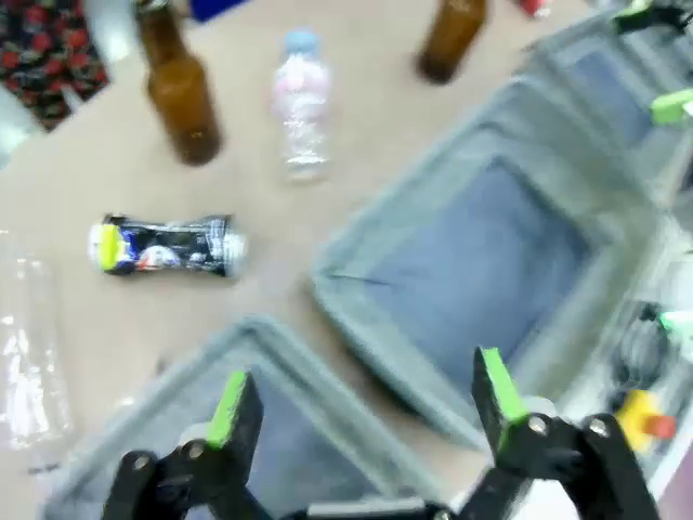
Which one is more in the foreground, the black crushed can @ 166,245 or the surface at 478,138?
black crushed can @ 166,245
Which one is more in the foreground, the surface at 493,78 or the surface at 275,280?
surface at 275,280
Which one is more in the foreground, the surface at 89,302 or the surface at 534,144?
surface at 89,302
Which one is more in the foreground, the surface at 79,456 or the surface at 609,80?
surface at 79,456
